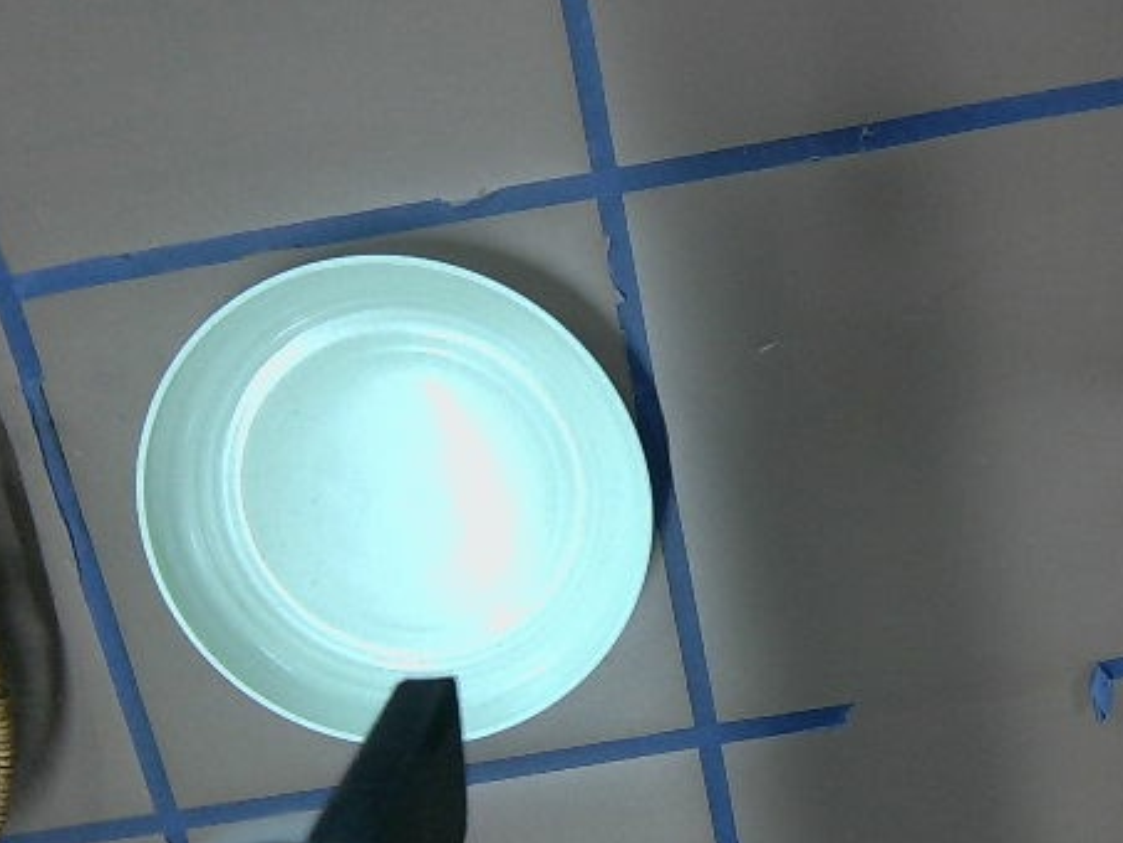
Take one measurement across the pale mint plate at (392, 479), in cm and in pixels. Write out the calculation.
True size ≈ 19.7 cm
Opposite edges: (137, 497), (650, 497)
Apparent size = 650 - 137 = 513 px
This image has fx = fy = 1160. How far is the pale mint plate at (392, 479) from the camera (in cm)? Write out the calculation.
Depth = focal length · true size / apparent size = 1160 · 19.7 / 513 = 44.5 cm
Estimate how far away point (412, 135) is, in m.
0.43
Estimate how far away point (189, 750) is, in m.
0.50
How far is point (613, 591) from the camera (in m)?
0.46
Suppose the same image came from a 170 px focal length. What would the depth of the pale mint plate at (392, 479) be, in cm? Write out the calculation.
Depth = focal length · true size / apparent size = 170 · 19.7 / 513 = 6.5 cm
